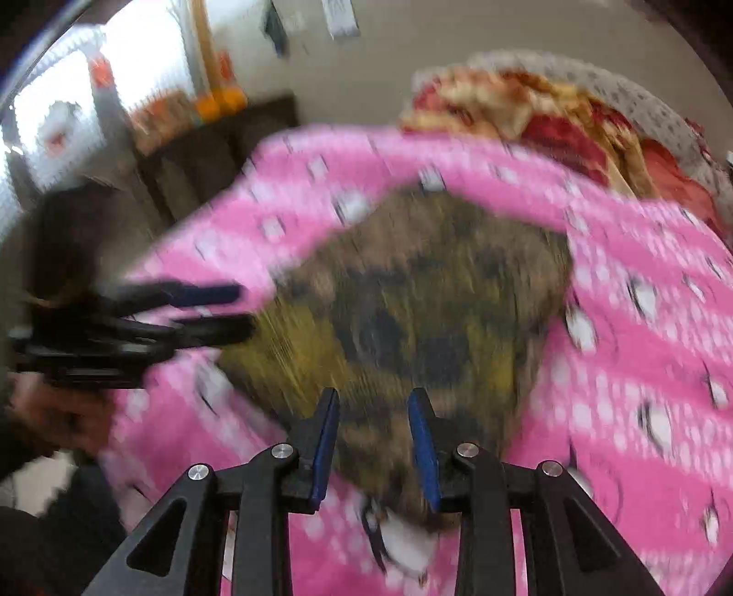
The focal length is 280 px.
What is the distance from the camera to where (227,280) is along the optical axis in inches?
11.54

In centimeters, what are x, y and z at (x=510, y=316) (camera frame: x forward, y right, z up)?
(16.9, 9.3, 0.4)

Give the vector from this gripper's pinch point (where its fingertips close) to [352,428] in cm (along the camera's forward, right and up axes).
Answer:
(2.0, -1.0, -2.3)

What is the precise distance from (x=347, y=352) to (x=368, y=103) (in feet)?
5.060

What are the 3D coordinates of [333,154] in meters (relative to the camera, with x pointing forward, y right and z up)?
(0.378, -0.055, 0.258)

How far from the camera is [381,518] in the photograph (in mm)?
128

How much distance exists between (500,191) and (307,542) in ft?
1.199

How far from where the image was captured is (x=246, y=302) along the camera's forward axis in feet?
0.869

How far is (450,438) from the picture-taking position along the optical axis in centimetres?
8.4

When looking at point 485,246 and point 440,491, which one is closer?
point 440,491

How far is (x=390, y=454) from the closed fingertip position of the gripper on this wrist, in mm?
35

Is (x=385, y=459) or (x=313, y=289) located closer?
(x=385, y=459)

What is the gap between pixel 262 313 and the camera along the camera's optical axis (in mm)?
217

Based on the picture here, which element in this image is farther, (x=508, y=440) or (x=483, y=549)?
(x=508, y=440)

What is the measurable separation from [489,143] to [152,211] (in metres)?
2.174

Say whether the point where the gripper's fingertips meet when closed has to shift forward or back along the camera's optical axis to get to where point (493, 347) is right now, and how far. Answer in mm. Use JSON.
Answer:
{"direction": "forward", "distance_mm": 27}

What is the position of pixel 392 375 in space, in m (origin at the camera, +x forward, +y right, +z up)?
(0.162, 0.014, -0.031)

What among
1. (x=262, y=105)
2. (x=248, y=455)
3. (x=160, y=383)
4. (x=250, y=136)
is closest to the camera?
(x=248, y=455)

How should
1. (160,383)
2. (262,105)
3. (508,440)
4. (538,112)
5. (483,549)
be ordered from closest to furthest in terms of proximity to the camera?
(483,549) < (508,440) < (160,383) < (538,112) < (262,105)

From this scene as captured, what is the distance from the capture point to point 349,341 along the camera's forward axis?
0.183 metres

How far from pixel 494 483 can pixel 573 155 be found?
0.779 meters

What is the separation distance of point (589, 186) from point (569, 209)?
5.72 inches

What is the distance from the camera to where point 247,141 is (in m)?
1.663

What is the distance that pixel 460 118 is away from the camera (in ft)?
1.461

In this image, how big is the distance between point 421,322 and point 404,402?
2.19 inches

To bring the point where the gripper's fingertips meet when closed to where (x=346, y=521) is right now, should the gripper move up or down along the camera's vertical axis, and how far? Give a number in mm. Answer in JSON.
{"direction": "down", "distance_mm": 75}

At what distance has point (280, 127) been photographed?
139.9 cm
